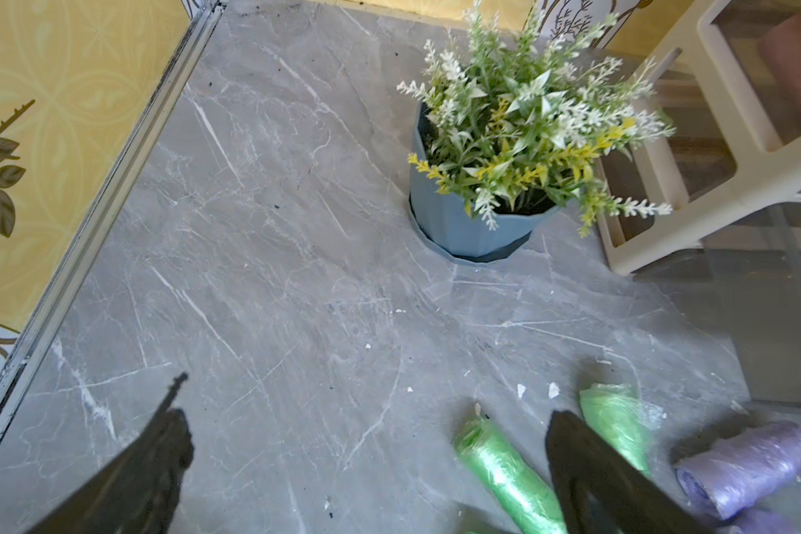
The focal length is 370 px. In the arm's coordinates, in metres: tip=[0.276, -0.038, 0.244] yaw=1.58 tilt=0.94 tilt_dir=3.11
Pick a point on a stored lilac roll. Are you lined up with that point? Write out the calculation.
Stored lilac roll: at (750, 464)
Where the gripper would land if it went straight down: (346, 425)
Offset right in the image ≈ 0.309 m
Offset up in the image ≈ -0.025 m
Image right, in the arm's axes = (cos(yaw), sin(yaw)) = (cos(1.58), sin(1.58)) = (-0.009, 1.000)
Image up, in the arm's axes = (-sin(yaw), cos(yaw)) = (-1.000, -0.009)
Move = offset right × image right + offset up × image up = 0.309 × (-0.009, 1.000) + (-0.025) × (-1.000, -0.009) = (0.022, 0.309) m
Target = tip + move = (0.276, -0.038) + (0.022, 0.309) = (0.298, 0.271) m
Length of the move = √(0.022² + 0.309²) = 0.310 m
Lined up (within 0.02 m)? 0.310 ≥ 0.02, so no
